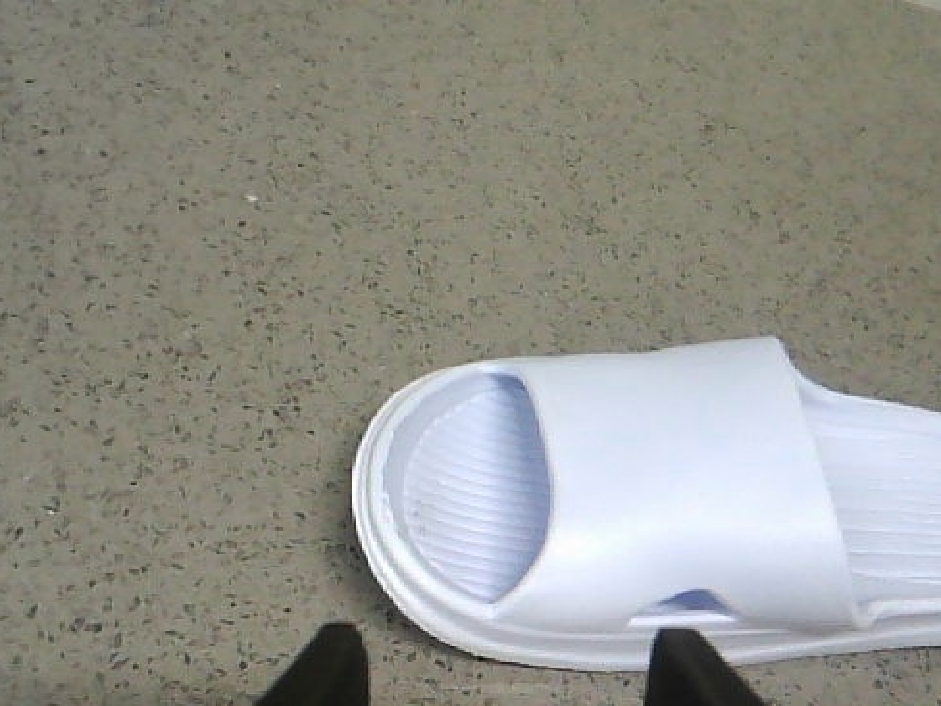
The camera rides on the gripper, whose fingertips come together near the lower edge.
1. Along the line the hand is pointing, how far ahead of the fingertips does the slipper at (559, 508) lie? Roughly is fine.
12 centimetres
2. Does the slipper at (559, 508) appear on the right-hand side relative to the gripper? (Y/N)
Y
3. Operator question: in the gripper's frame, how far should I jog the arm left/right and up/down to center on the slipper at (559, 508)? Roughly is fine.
right by 1 centimetre and down by 3 centimetres
